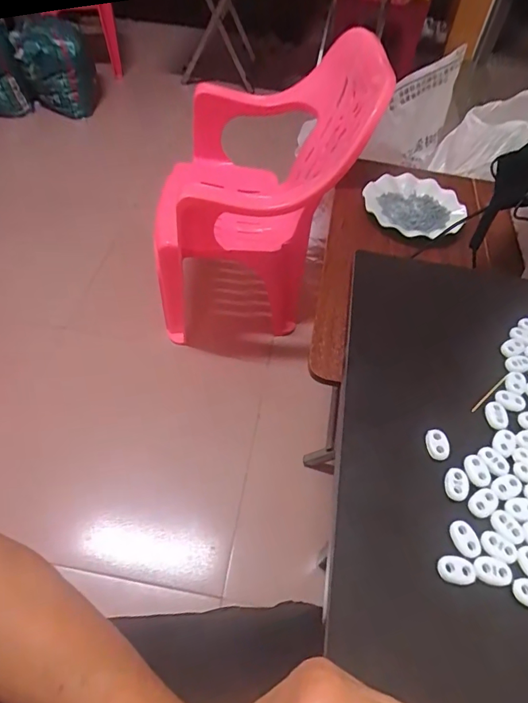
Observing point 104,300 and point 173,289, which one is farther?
point 104,300

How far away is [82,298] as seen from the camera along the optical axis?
1.542 m

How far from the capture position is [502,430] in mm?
335

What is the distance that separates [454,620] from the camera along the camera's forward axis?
0.268m

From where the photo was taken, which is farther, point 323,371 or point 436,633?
point 323,371

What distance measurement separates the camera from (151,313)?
1519 mm

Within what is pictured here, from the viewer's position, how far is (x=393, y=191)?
887 millimetres

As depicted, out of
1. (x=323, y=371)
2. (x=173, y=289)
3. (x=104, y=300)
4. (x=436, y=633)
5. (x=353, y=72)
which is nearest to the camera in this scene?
(x=436, y=633)

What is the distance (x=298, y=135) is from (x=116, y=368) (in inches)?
40.53

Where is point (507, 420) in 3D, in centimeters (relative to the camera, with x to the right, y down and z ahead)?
(18.7, 5.3, 34.3)

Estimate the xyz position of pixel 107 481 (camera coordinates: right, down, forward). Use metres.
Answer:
(-0.620, 0.516, 1.773)

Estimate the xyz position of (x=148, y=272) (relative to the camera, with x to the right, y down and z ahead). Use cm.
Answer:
(-36.2, -24.7, 140.1)

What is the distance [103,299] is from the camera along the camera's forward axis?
1535 mm

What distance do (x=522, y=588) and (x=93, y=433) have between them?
5.530 ft

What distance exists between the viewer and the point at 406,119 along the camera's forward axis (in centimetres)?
123.4

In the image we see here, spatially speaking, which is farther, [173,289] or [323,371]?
[173,289]

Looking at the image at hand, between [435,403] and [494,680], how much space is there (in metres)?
0.450

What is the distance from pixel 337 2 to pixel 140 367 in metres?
2.052

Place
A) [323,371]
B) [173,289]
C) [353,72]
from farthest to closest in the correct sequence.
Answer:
1. [173,289]
2. [353,72]
3. [323,371]

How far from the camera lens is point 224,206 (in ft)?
3.252

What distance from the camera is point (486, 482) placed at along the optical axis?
0.311 meters

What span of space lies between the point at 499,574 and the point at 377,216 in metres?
0.655
